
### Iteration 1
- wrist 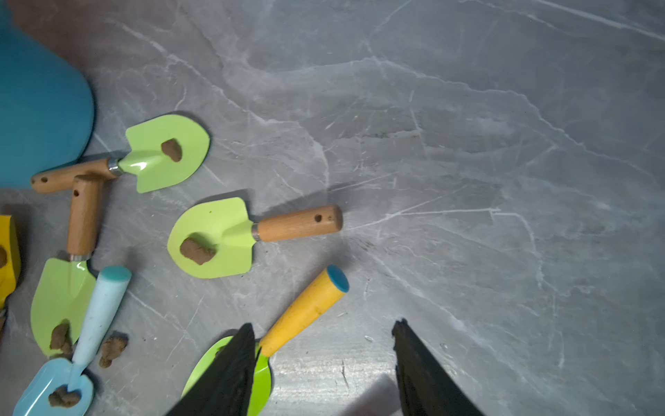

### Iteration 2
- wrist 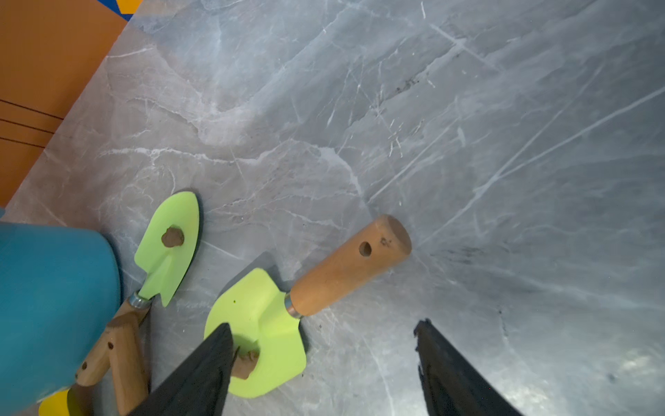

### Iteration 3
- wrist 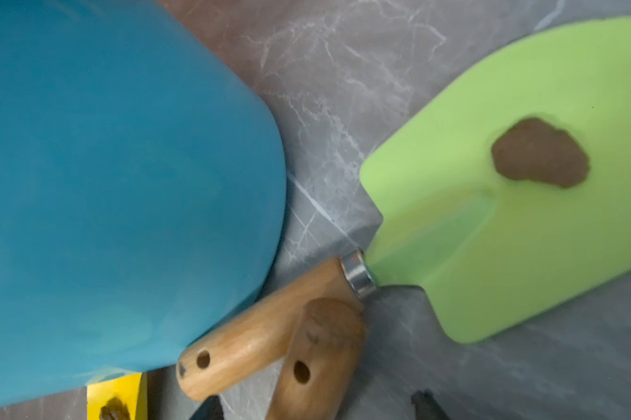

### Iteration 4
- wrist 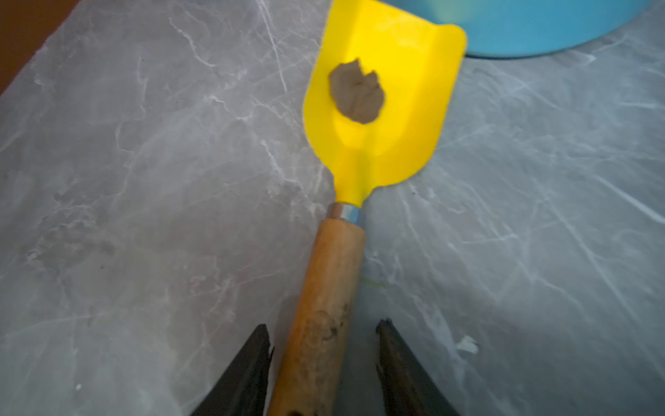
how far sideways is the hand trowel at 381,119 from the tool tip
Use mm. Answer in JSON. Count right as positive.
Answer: {"right_mm": 28}
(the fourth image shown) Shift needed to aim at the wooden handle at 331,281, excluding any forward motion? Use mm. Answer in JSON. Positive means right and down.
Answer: {"right_mm": 2, "down_mm": -20}
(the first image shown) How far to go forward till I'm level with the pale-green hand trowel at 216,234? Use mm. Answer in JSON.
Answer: {"estimate_mm": 142}
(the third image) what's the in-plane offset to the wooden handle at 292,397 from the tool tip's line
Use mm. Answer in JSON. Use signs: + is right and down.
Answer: {"right_mm": -9, "down_mm": -1}
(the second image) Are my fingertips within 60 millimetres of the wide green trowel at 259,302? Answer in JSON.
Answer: {"estimate": false}
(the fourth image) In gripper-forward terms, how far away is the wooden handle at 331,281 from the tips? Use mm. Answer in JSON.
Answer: {"estimate_mm": 8}
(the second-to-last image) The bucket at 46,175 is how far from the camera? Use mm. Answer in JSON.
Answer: {"estimate_mm": 76}
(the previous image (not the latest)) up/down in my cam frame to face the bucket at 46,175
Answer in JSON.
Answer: {"estimate": "up"}
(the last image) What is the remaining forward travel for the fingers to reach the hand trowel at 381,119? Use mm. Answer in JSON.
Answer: {"estimate_mm": 64}
